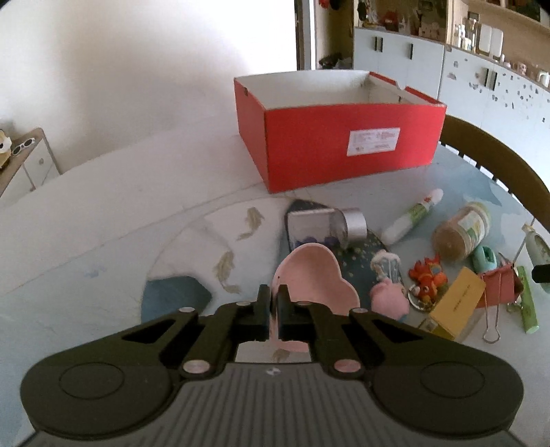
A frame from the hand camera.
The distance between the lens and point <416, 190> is 31.1 cm.
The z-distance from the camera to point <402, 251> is 24.0 cm.
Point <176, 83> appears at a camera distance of 94.9 cm.
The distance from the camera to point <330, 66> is 243.4 cm.
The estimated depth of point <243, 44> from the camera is 96.7 cm.
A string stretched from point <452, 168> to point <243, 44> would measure 106.6 cm.
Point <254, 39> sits 96.8 cm from the camera.
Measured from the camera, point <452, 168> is 35.3 cm away.
